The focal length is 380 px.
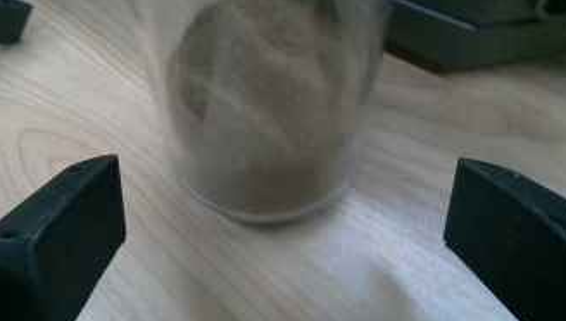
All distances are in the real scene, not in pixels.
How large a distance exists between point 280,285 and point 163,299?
24 millimetres

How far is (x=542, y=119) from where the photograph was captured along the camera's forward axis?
10.3cm

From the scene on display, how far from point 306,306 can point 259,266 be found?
0.040ft

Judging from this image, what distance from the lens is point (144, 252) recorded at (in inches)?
3.20

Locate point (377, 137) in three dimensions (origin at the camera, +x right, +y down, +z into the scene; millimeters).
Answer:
(24, -6, 99)

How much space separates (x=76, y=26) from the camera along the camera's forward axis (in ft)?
0.428

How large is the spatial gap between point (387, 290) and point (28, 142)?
101 mm

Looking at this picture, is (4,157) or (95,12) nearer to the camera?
(4,157)

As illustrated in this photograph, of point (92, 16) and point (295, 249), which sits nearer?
point (295, 249)

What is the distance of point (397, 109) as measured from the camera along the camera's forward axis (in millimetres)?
104

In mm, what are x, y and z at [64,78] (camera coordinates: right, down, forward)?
(-71, -27, 115)

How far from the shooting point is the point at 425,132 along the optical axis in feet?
0.327

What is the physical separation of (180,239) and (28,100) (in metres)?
0.073

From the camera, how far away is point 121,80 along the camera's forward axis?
115mm

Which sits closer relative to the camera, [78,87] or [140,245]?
[140,245]

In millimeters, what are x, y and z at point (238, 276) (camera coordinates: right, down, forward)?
(-9, 24, 79)

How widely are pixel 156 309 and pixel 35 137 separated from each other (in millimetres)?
65

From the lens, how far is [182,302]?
7.6cm

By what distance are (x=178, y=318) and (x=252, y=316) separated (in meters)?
0.015

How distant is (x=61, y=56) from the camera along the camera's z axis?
122mm

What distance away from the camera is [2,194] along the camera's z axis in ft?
0.301
